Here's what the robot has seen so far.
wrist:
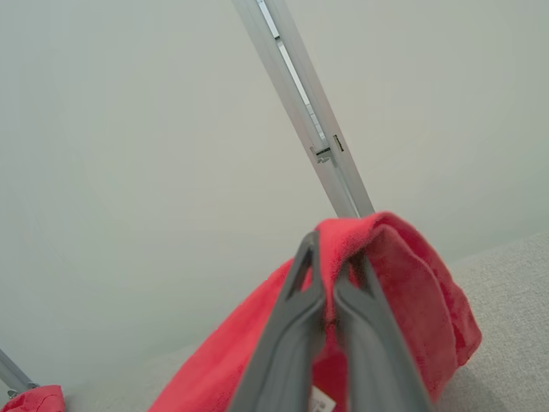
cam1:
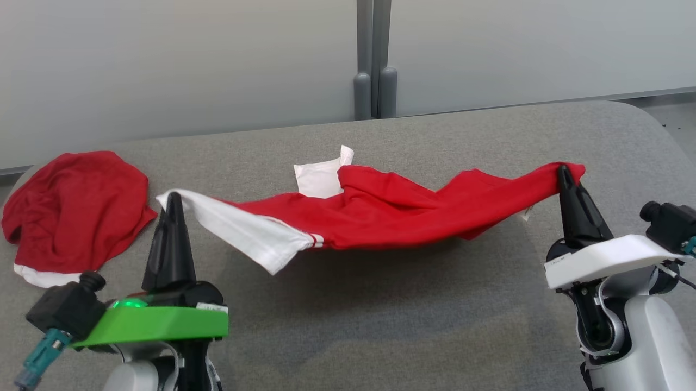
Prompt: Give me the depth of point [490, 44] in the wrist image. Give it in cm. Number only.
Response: 48.4

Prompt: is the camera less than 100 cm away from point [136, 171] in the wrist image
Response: Yes.

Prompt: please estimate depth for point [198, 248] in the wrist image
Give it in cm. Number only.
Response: 69.4

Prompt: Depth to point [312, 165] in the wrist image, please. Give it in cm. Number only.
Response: 60.1

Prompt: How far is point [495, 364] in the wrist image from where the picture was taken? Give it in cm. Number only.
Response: 28.3

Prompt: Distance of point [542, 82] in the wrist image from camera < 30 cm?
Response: No.

